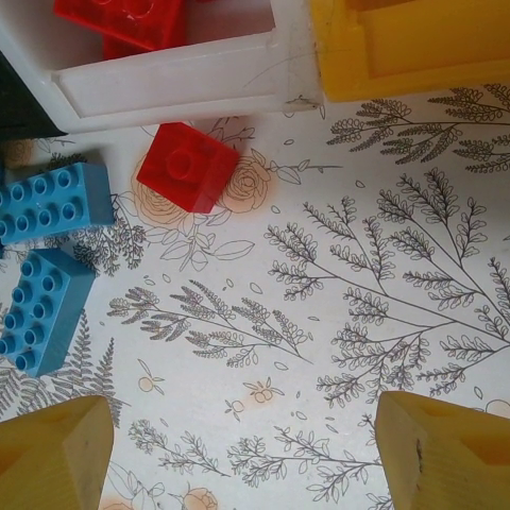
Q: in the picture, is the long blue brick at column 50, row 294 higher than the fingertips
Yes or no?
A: yes
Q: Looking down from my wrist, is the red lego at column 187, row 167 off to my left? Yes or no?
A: yes
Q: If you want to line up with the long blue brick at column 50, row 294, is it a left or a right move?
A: left
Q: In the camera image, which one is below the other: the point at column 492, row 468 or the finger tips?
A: the point at column 492, row 468
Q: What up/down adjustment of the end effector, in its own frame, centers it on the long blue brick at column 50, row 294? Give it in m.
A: down 0.037m
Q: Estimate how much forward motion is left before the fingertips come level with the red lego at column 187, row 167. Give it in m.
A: 0.104m
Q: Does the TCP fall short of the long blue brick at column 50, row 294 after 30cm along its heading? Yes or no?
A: no
